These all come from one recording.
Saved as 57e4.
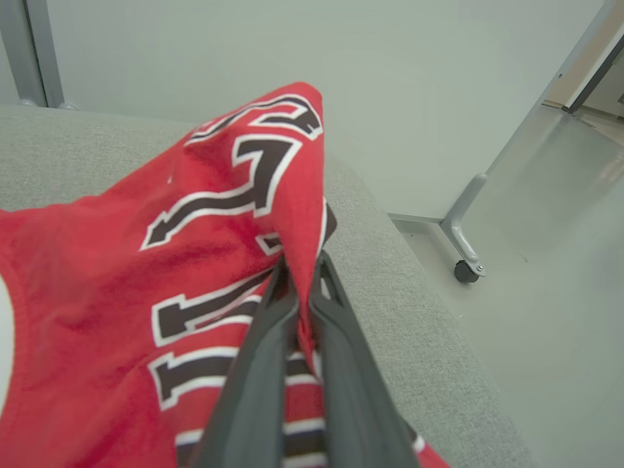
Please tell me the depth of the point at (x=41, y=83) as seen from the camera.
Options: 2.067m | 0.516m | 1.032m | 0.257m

0.516m

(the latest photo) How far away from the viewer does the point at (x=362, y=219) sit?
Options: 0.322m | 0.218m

0.322m

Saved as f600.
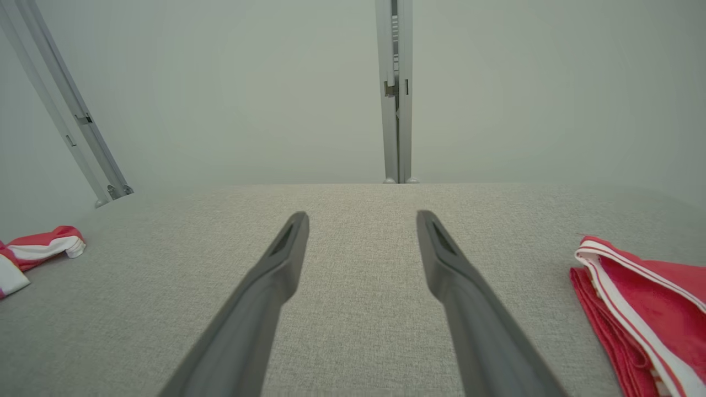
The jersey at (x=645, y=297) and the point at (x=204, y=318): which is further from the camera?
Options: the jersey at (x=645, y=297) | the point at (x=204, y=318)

the point at (x=204, y=318)

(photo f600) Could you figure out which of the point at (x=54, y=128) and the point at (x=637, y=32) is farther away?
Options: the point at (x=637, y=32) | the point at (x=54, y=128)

the point at (x=54, y=128)

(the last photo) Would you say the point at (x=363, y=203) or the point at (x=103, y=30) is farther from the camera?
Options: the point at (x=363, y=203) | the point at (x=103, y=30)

the point at (x=103, y=30)

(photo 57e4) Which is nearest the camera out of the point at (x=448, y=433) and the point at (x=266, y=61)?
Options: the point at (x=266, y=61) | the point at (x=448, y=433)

the point at (x=448, y=433)

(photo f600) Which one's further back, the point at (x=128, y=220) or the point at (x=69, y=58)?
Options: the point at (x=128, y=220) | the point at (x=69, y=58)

the point at (x=69, y=58)

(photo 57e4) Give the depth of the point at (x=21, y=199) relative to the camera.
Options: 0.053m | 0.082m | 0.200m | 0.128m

0.200m

